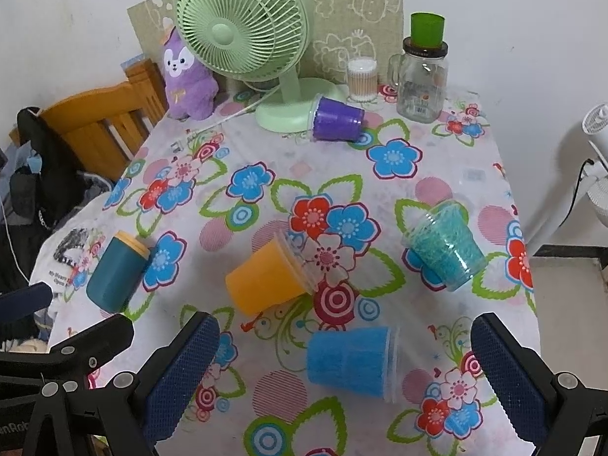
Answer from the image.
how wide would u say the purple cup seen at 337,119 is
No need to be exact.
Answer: It measures about 8 centimetres.
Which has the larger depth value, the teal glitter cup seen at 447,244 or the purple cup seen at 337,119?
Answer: The purple cup sits farther back.
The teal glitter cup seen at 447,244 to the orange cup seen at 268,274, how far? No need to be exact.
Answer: roughly 18 centimetres
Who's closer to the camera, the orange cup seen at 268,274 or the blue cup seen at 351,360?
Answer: The blue cup is closest.
